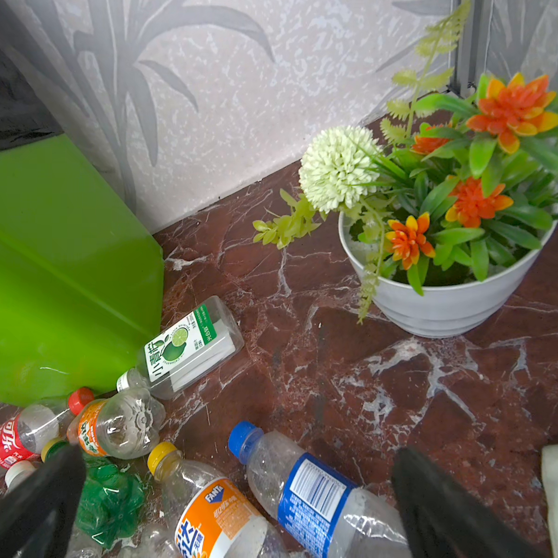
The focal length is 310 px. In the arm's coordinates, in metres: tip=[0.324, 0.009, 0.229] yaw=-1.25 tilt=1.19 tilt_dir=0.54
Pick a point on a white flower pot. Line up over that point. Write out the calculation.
White flower pot: at (441, 299)
Where the gripper would land: (347, 505)
Gap right in the picture ≈ 0.091 m
Gap up in the picture ≈ 0.096 m
Picture right, in the arm's axes = (cos(yaw), sin(yaw)) = (cos(-1.25), sin(-1.25)) = (0.315, -0.949)
Picture up, in the arm's axes = (-sin(yaw), cos(yaw)) = (0.949, 0.315)
Move = gap right × picture right + gap up × picture up = 0.091 × (0.315, -0.949) + 0.096 × (0.949, 0.315) = (0.120, -0.056) m
New position = tip + move = (0.324, 0.009) + (0.120, -0.056) = (0.444, -0.047) m
Length of the move = √(0.120² + (-0.056)²) = 0.132 m
Lined up to begin with (within 0.02 m)? 0.132 ≥ 0.02, so no
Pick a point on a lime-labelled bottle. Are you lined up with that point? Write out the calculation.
Lime-labelled bottle: at (185, 348)
Where the gripper would land: (347, 505)
Gap right in the picture ≈ -0.153 m
Gap up in the picture ≈ 0.149 m
Picture right, in the arm's axes = (cos(yaw), sin(yaw)) = (cos(-1.25), sin(-1.25)) = (0.315, -0.949)
Picture up, in the arm's axes = (-sin(yaw), cos(yaw)) = (0.949, 0.315)
Move = gap right × picture right + gap up × picture up = -0.153 × (0.315, -0.949) + 0.149 × (0.949, 0.315) = (0.093, 0.192) m
New position = tip + move = (0.324, 0.009) + (0.093, 0.192) = (0.417, 0.201) m
Length of the move = √(0.093² + 0.192²) = 0.213 m
Lined up (within 0.02 m)? 0.213 ≥ 0.02, so no
